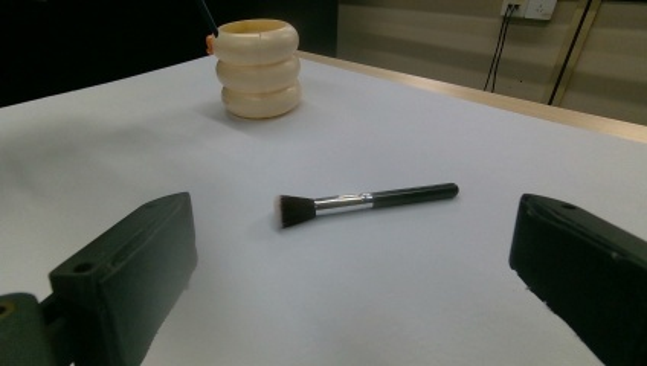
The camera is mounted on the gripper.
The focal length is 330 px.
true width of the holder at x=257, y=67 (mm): 98
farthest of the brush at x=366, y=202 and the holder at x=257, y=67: holder
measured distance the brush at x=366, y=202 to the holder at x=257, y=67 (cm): 20.8
